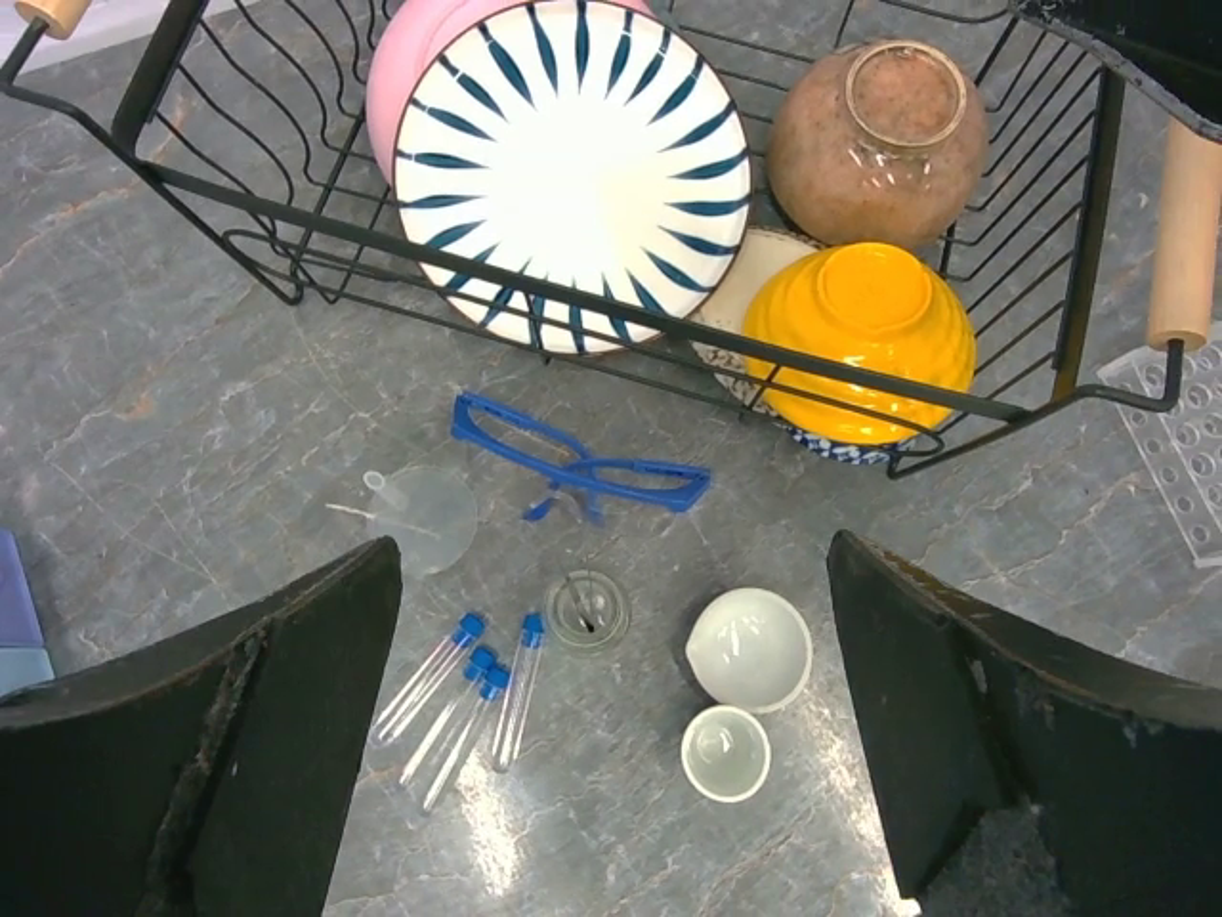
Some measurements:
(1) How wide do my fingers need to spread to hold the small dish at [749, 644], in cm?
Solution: 6.4
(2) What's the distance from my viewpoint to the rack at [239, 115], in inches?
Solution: 19.7
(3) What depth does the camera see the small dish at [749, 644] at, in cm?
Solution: 40.6
